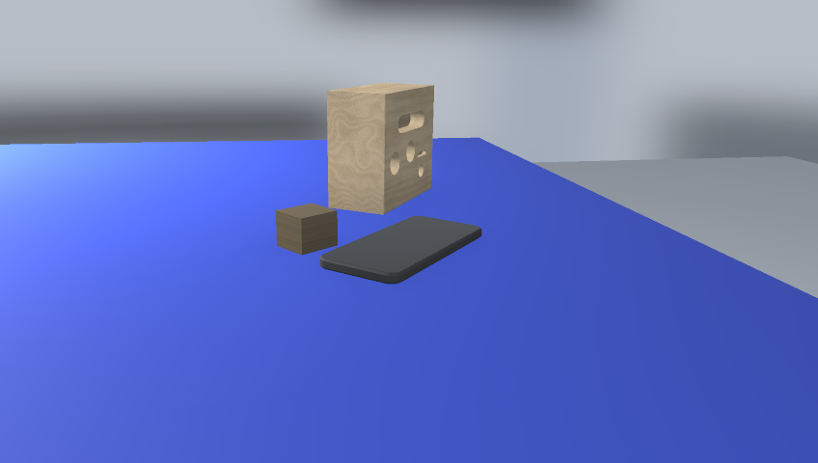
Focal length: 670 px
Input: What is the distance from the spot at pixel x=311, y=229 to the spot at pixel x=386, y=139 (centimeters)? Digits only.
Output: 14
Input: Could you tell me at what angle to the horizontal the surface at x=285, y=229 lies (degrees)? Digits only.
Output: 90
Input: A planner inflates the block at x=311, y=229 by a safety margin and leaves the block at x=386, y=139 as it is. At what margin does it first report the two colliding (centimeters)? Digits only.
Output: 9
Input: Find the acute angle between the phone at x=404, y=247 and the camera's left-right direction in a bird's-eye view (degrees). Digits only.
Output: 59
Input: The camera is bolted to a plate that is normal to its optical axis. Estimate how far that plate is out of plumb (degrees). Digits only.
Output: 17
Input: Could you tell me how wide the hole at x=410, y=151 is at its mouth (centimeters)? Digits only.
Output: 2
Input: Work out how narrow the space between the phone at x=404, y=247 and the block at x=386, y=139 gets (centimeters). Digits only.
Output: 4
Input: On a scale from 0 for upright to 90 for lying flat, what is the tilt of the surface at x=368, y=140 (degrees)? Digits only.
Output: 0
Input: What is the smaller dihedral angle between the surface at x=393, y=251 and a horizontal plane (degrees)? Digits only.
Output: 0
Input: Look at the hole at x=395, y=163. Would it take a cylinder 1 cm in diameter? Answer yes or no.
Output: Yes
